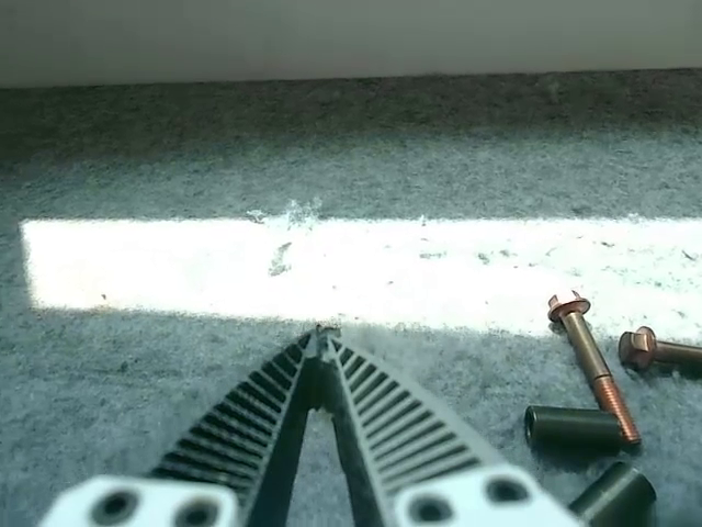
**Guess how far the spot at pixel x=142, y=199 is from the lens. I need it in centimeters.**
33.7 cm or so.

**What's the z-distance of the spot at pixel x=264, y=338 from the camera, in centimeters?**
The camera is 25.5 cm from the spot at pixel x=264, y=338.

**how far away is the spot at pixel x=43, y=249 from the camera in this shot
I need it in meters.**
0.309 m.

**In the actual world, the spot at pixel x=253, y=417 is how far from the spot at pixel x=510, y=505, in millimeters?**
That's roughly 48 mm.

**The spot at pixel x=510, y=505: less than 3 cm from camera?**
no

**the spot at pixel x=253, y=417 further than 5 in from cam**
no

